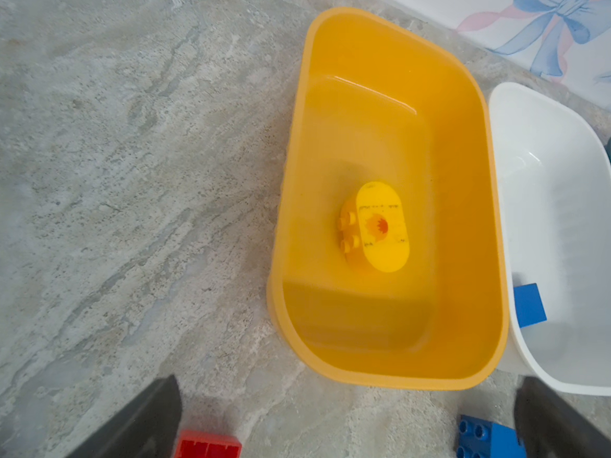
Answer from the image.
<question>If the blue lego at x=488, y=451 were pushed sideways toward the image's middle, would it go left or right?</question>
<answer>left</answer>
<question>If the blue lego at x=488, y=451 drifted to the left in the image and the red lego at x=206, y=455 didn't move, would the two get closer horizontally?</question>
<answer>yes</answer>
